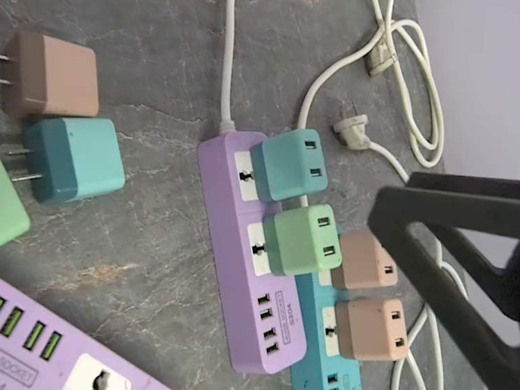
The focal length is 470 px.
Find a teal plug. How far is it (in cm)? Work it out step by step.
Position in the image: (289, 165)
Endpoints: (253, 172), (324, 158)
Span in the image = √((324 - 253)² + (172 - 158)²) = 72 px
Physical span ≈ 5.0 cm
Distance from the camera = focal length × physical span / span in the image = 470 × 5.0 / 72 = 32.6 cm
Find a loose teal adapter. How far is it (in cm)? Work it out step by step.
Position in the image: (75, 159)
Endpoints: (27, 166), (119, 148)
Span in the image = √((119 - 27)² + (166 - 148)²) = 94 px
Physical span ≈ 5.1 cm
Distance from the camera = focal length × physical span / span in the image = 470 × 5.1 / 94 = 25.5 cm
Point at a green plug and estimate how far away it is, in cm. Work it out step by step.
Position in the image: (303, 240)
Endpoints: (266, 247), (338, 235)
Span in the image = √((338 - 266)² + (247 - 235)²) = 73 px
Physical span ≈ 5.0 cm
Distance from the camera = focal length × physical span / span in the image = 470 × 5.0 / 73 = 32.2 cm
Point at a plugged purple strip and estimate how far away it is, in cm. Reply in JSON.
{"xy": [240, 327], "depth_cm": 32.3}
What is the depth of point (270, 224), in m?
0.330
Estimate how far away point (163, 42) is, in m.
0.351
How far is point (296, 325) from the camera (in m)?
0.340
